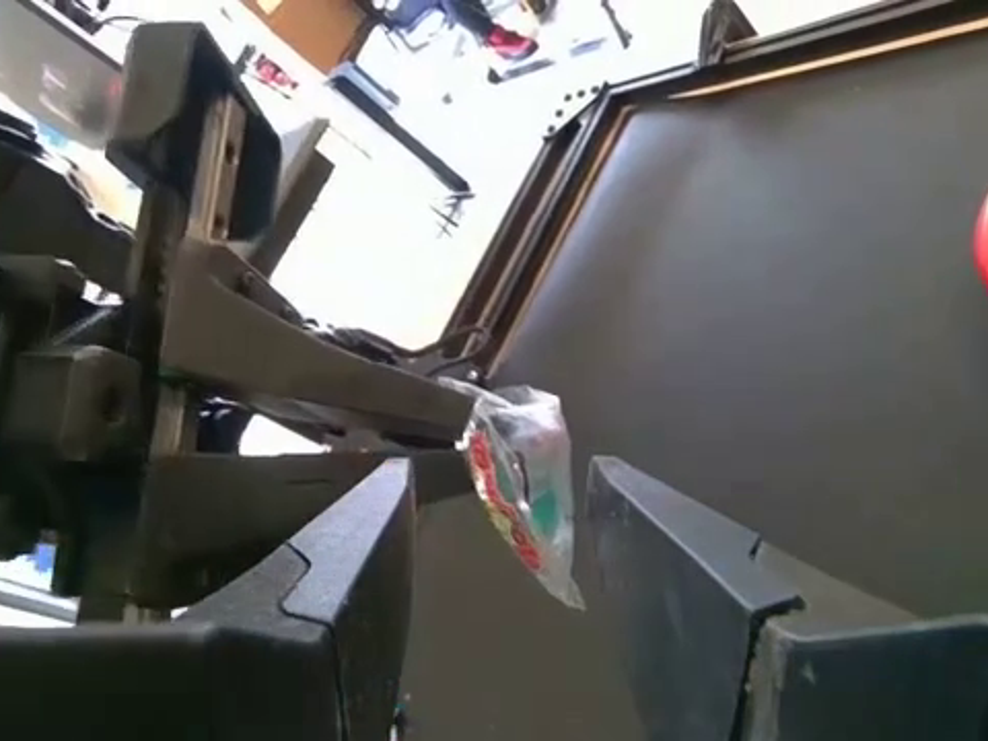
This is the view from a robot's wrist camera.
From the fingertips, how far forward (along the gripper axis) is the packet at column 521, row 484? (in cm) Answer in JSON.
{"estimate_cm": 1.5}
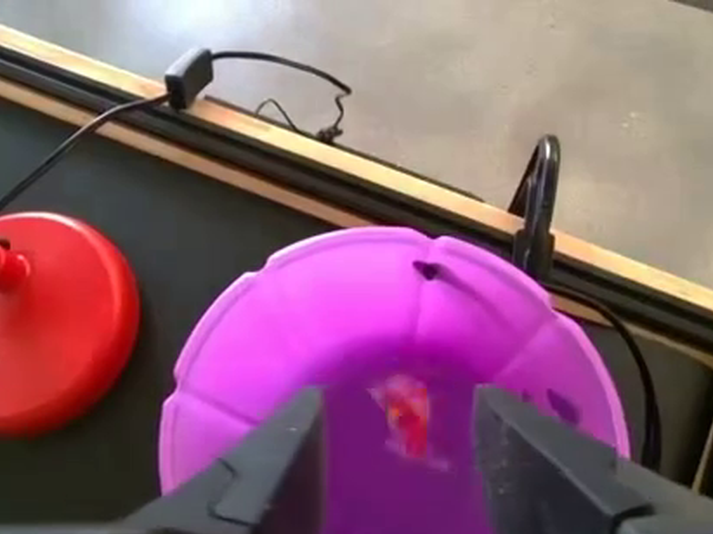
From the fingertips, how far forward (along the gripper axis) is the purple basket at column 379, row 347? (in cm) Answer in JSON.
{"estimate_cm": 21.3}
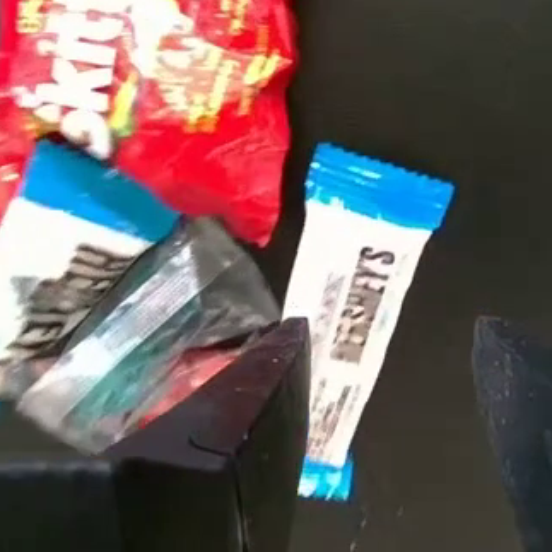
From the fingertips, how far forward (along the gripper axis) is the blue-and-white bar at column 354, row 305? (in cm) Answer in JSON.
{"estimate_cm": 2.7}
